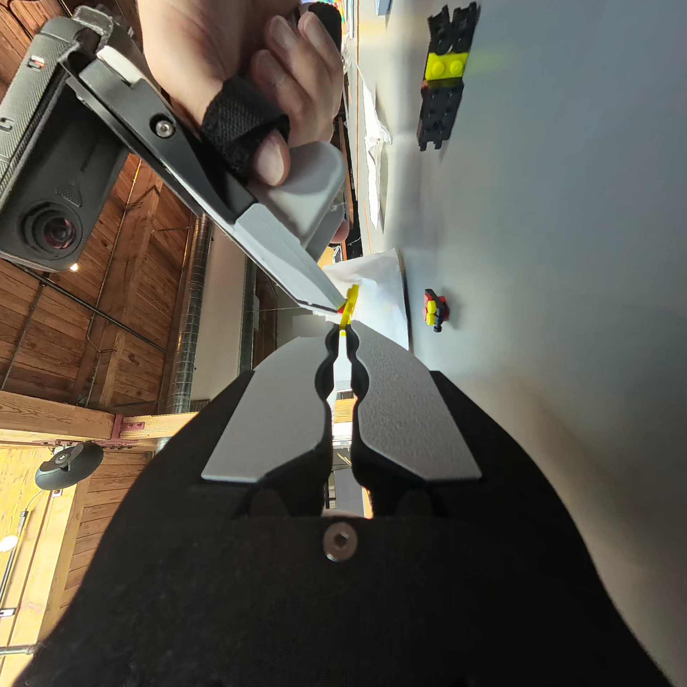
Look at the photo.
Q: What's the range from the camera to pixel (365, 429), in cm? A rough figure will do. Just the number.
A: 7
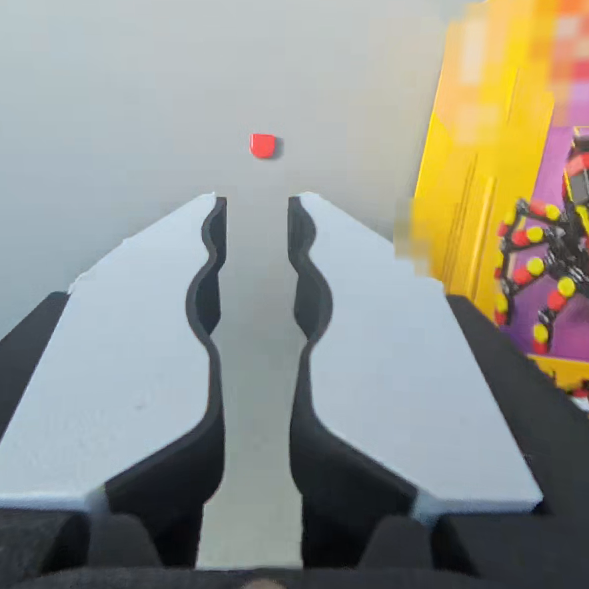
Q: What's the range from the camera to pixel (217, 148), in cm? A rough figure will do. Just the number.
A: 18
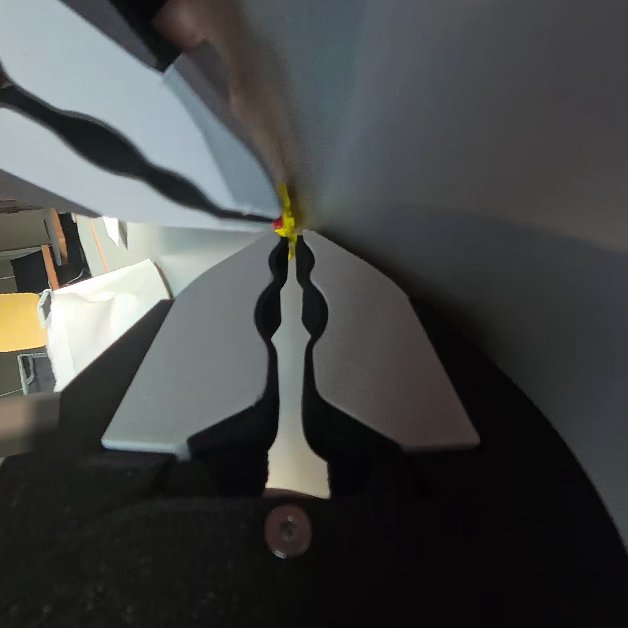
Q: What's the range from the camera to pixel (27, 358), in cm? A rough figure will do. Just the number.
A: 202
